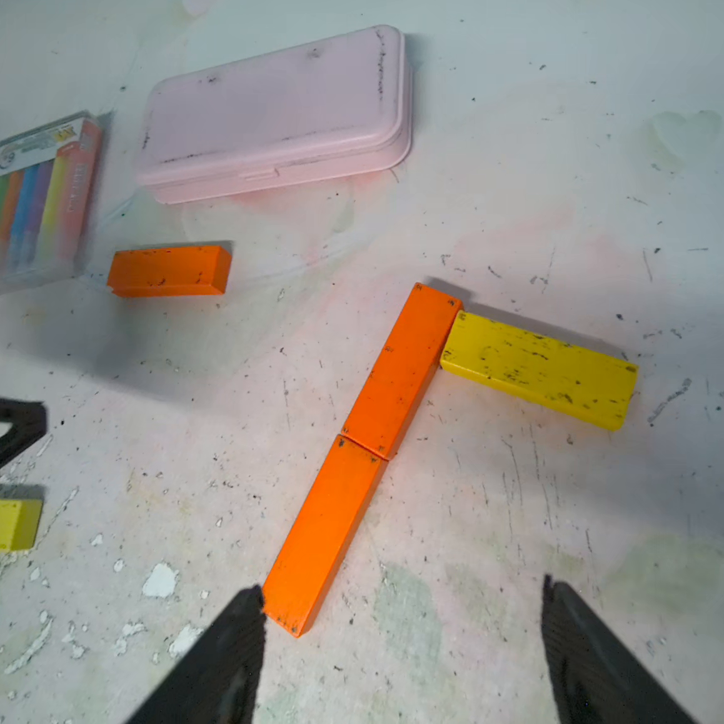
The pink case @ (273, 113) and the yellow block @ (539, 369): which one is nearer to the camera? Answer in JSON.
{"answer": "yellow block"}
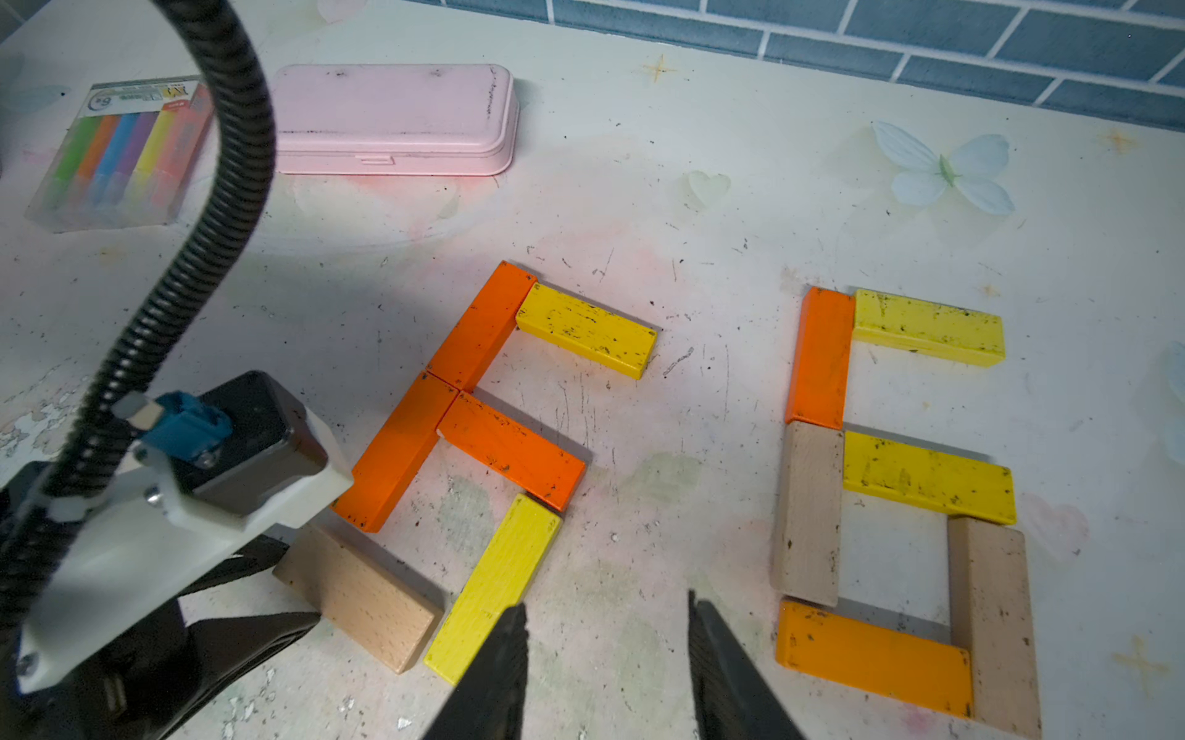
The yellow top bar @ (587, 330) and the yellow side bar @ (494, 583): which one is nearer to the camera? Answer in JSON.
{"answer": "yellow side bar"}
